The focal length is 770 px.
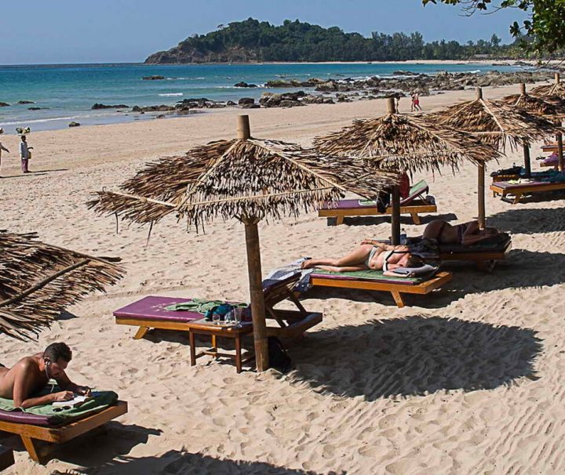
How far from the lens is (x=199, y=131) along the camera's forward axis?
27359 millimetres

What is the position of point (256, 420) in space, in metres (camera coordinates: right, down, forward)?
(-0.17, 1.25, 5.25)

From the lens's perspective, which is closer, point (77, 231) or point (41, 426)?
point (41, 426)

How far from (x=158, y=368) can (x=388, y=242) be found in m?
3.60

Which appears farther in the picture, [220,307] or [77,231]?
[77,231]

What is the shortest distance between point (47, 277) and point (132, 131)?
2479cm

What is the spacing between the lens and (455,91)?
5169cm

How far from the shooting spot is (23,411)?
15.4 feet

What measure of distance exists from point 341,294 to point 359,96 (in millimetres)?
42948

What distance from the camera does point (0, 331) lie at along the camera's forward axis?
3.78 m

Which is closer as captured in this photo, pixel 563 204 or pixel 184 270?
pixel 184 270

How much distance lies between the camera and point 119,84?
76812mm

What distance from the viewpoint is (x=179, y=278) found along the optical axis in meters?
8.73

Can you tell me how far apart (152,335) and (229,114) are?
2905 cm

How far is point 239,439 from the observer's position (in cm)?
501

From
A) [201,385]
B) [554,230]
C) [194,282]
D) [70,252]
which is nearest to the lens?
[70,252]

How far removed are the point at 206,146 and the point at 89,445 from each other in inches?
95.8

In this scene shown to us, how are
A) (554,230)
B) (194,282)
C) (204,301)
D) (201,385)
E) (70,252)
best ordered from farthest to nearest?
(554,230) → (194,282) → (204,301) → (201,385) → (70,252)

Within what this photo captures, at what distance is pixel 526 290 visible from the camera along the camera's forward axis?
7668mm

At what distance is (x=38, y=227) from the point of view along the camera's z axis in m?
11.6

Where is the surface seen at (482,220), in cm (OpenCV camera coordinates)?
(252, -21, 971)

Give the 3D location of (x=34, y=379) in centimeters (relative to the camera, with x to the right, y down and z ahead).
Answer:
(-156, 90, 484)

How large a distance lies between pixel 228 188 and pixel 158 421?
5.55 ft
